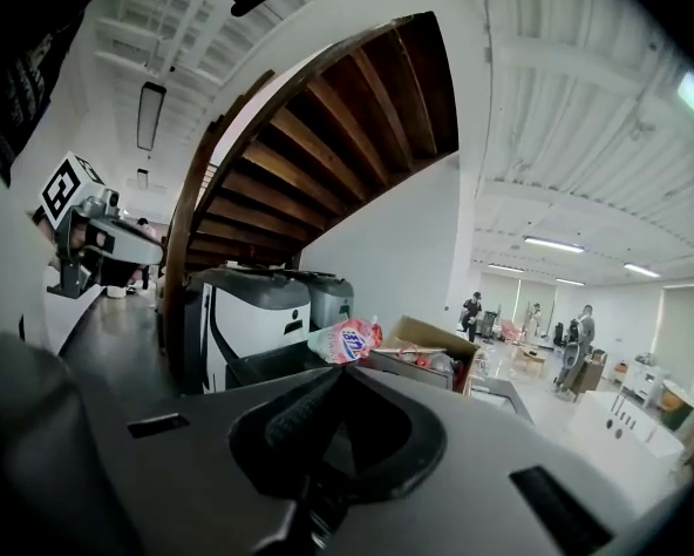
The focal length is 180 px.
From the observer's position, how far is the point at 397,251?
165.0 cm

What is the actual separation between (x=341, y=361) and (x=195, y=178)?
186.0cm

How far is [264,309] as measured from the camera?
70.4cm

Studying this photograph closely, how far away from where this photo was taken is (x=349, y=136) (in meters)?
1.03

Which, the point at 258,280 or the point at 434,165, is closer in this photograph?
the point at 258,280

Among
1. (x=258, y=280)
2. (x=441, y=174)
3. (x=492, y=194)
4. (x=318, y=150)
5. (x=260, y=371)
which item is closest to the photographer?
(x=260, y=371)

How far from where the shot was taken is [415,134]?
3.913ft

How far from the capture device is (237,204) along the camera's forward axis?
1.32 meters

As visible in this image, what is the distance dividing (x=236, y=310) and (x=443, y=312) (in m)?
1.56

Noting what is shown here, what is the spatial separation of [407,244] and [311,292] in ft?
3.25

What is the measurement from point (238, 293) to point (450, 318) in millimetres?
1933

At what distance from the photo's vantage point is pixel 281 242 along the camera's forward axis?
2.06 m

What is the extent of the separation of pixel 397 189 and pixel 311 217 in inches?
37.21

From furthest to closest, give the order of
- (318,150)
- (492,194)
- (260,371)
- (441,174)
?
(492,194) > (441,174) > (318,150) > (260,371)

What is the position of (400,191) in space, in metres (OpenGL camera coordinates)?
(0.538, 0.867, -1.638)

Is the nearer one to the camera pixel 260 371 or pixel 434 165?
pixel 260 371

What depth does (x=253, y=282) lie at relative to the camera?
0.74m

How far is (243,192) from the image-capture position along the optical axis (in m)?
1.14

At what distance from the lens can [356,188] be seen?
5.247ft

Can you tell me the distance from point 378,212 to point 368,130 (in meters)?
0.79

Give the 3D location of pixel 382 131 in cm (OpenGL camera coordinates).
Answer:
(27.3, 110.1, -109.9)

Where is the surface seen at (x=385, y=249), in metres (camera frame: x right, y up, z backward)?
(0.376, 0.284, -1.707)

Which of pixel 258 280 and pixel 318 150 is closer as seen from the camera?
pixel 258 280
